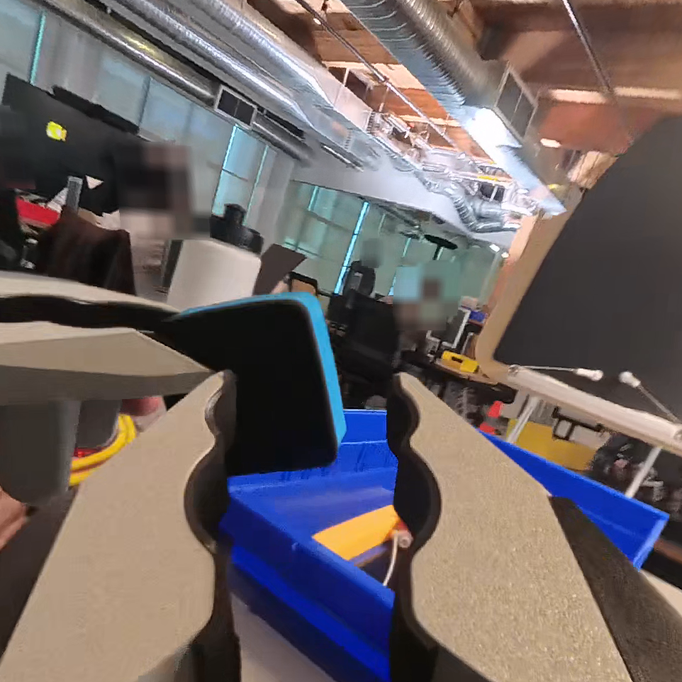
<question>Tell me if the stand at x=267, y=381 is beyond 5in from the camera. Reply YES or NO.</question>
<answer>YES</answer>
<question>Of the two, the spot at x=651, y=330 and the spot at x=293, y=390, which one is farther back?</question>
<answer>spot at x=651, y=330</answer>
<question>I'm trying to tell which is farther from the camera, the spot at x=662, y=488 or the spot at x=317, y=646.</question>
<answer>spot at x=662, y=488</answer>
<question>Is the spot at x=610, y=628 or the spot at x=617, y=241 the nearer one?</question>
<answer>spot at x=610, y=628</answer>
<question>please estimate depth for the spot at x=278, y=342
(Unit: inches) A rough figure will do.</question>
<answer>6</answer>
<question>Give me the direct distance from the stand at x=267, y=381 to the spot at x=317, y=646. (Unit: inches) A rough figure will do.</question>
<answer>8</answer>
